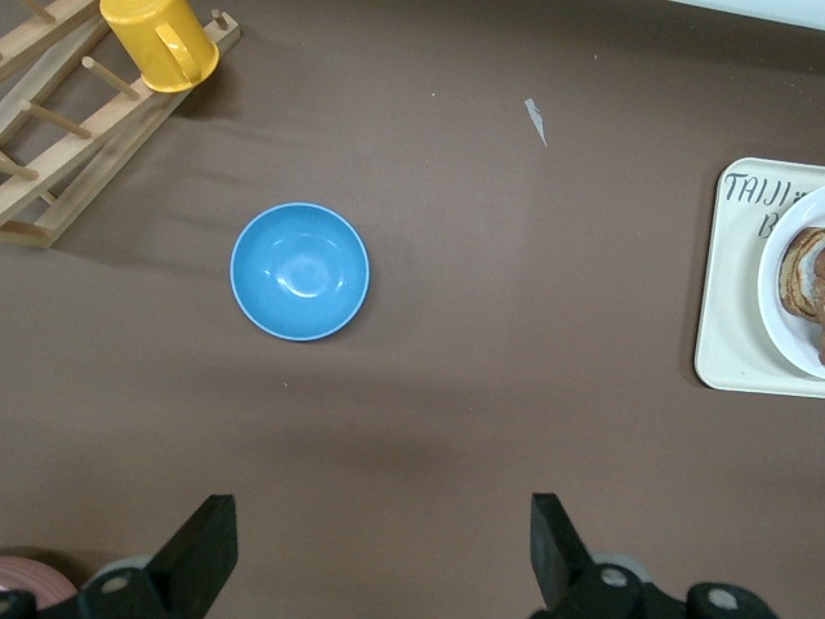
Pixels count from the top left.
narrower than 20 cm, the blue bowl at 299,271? yes
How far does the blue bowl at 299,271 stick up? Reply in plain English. It's 4.7 cm tall.
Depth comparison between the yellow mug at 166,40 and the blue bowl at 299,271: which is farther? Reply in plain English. The blue bowl is the more distant one.
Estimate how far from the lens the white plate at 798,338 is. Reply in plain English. Looks like 58.5 cm.
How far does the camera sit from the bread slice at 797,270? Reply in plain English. About 55.3 cm from the camera.
